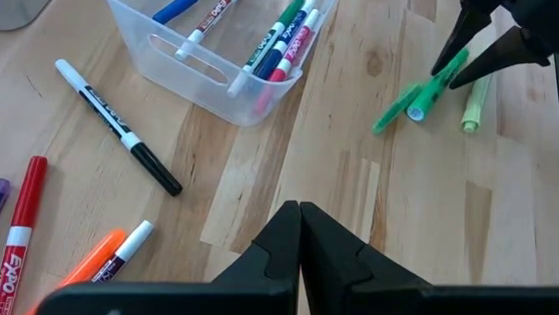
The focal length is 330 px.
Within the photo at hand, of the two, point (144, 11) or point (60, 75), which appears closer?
point (60, 75)

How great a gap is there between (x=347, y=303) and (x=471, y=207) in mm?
303

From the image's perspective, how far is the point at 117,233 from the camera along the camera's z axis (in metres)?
0.215

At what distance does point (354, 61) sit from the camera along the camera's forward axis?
0.334 metres

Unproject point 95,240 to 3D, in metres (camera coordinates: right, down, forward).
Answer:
(-0.123, 0.055, 0.212)

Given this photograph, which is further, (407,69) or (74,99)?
(407,69)

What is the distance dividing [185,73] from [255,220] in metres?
0.120

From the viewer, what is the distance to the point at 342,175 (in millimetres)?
283

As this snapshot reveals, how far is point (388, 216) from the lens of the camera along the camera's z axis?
28.2 cm

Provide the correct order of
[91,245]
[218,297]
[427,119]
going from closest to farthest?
[218,297] < [91,245] < [427,119]

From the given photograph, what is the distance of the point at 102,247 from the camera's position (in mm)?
208

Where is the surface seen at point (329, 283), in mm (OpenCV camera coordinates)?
(11, 28, 71)

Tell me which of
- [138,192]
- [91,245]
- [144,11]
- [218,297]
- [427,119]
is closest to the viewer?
[218,297]

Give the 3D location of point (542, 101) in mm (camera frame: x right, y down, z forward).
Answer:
(319, -68, 397)

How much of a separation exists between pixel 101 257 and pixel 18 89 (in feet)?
0.456

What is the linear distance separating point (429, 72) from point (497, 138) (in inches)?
4.02

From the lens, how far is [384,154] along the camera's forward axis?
11.95 inches

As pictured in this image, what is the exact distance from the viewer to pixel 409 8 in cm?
38.8

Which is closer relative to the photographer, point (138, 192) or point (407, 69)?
point (138, 192)

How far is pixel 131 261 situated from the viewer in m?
0.214

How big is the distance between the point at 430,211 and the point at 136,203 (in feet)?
0.816

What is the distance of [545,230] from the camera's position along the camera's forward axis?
1.071 feet
